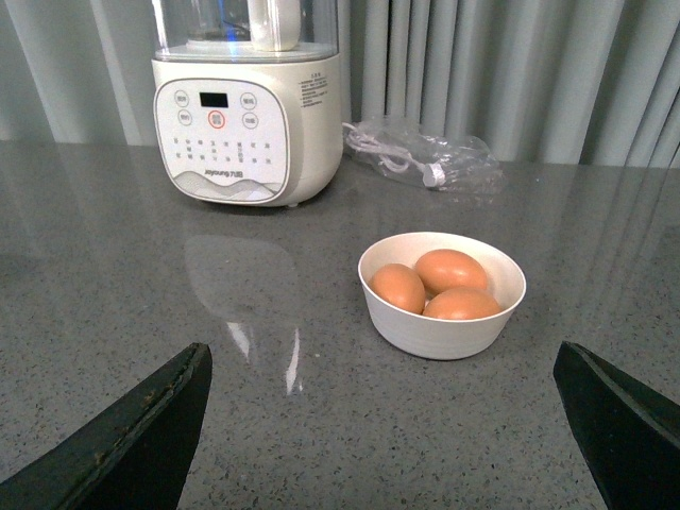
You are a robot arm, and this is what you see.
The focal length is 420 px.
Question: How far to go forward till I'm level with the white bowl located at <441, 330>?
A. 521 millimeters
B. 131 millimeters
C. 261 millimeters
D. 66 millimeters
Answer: B

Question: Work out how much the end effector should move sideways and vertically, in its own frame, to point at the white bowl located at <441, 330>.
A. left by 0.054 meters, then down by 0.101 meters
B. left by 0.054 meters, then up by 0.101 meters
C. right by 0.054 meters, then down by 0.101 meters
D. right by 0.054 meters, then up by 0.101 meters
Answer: C

